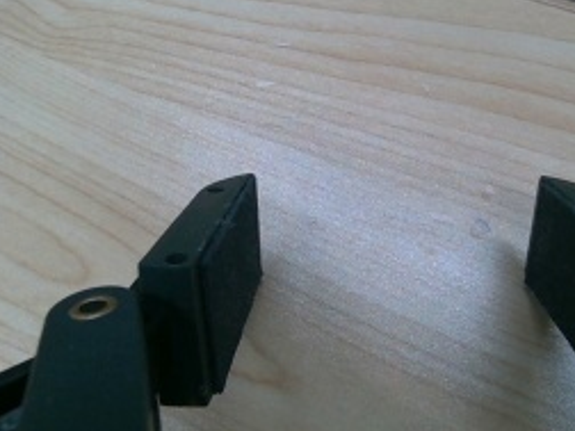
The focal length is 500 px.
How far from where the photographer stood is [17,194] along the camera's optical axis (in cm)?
12.8

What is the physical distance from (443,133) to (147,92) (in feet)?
0.262

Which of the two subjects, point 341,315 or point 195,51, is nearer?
point 341,315

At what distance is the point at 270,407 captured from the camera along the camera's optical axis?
9.9cm

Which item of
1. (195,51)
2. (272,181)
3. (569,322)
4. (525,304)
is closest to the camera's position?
(569,322)

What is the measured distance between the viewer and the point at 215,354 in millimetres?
72

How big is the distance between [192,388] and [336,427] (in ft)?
0.119

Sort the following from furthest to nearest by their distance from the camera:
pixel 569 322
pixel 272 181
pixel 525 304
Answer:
pixel 272 181 → pixel 525 304 → pixel 569 322

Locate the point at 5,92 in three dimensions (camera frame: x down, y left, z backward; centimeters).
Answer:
(-3.4, 7.5, -14.4)

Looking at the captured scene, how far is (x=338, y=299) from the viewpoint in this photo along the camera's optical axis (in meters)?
0.107

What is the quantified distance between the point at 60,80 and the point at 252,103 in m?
0.054

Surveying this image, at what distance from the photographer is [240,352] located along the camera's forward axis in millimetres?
105

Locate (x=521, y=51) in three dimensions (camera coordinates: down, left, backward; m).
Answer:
(-0.047, -0.066, -0.131)

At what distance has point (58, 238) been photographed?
4.77 inches

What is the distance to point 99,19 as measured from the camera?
0.503 feet

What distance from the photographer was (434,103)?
4.98 inches

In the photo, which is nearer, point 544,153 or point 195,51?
point 544,153

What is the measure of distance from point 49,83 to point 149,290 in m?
0.099

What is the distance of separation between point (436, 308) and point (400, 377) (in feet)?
0.053

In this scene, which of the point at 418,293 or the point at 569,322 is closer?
the point at 569,322

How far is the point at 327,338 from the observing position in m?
0.103

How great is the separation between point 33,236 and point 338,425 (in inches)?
3.18

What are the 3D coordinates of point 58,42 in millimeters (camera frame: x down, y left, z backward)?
(-50, 65, -151)
